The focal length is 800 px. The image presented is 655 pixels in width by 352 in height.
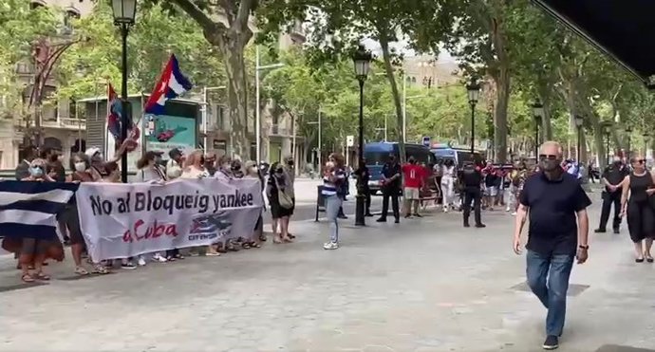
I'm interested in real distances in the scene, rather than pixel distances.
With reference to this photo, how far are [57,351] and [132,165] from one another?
53.5 feet

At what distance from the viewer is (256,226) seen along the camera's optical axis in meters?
15.0

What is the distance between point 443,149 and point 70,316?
3609cm

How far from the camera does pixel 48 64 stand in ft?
134

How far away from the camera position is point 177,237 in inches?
506

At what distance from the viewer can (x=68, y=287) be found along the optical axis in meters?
9.91

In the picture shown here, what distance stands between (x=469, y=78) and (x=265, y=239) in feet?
65.3

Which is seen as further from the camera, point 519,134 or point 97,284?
point 519,134

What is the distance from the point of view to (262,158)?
7212cm

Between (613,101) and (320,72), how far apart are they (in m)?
33.2

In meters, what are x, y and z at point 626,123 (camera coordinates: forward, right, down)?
(66.25, 24.66, -4.31)

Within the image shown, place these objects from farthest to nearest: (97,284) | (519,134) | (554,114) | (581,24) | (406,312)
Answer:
(519,134) → (554,114) → (97,284) → (406,312) → (581,24)

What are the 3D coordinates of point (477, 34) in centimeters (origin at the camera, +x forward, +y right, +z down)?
(3391, 636, -598)

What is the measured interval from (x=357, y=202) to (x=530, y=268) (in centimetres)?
1260

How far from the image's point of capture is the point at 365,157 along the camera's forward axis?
35750mm

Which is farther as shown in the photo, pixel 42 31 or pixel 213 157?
pixel 42 31

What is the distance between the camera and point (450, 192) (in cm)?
2569

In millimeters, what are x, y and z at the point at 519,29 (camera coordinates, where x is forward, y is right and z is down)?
(27984, 6706, -5100)

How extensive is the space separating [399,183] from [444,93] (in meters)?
58.5

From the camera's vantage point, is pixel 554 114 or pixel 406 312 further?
pixel 554 114

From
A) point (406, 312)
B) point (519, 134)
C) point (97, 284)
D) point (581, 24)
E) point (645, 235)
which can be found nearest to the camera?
point (581, 24)

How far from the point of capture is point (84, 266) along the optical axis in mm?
11586

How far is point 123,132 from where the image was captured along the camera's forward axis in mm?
13516
